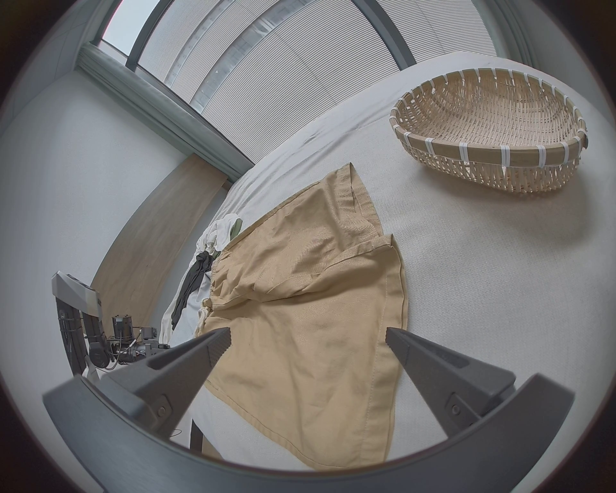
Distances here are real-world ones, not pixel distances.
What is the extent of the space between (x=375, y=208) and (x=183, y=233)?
1172 millimetres

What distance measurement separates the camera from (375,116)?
0.374 m

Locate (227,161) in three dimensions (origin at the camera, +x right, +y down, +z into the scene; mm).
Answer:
(-661, -711, 1213)

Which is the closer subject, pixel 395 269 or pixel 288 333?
pixel 395 269

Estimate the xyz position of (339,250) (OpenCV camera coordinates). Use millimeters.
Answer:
(41, 4, 206)

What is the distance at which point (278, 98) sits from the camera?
885mm

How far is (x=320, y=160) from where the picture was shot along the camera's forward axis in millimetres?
424

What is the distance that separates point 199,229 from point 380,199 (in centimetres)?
122.8

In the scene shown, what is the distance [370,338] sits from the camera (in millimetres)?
140

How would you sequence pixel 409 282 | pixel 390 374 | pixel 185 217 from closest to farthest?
pixel 390 374 → pixel 409 282 → pixel 185 217

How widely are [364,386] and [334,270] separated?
0.118 metres

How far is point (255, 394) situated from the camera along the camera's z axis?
182 millimetres

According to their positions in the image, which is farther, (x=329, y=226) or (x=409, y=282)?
(x=329, y=226)

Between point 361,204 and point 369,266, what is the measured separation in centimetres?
11.0

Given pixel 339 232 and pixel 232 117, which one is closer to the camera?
pixel 339 232

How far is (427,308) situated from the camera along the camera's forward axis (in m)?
0.119

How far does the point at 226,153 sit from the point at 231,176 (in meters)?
0.216

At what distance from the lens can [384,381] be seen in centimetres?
10.4

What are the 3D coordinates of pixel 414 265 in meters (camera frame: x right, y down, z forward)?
(0.105, 0.018, 0.144)

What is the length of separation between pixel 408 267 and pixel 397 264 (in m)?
0.016

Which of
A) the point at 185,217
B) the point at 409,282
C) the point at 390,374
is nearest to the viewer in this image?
the point at 390,374

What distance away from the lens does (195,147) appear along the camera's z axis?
1057mm

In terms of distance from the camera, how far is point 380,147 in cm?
28.6
